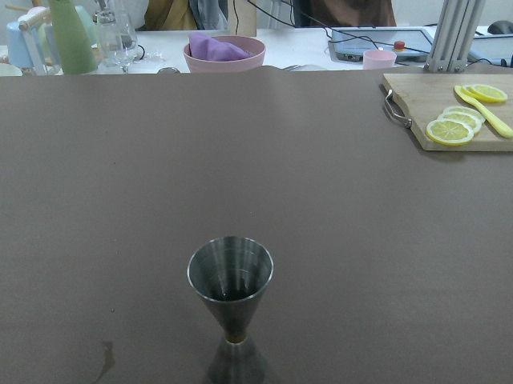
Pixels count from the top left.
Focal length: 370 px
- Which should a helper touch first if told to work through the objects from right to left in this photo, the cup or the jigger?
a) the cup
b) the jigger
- a)
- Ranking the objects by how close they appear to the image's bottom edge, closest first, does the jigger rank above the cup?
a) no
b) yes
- b)
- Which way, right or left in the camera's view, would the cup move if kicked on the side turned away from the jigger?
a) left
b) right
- a)
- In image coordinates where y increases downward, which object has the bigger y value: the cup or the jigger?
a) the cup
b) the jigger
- b)
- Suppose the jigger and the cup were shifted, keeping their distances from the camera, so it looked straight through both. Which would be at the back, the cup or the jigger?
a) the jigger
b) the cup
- b)
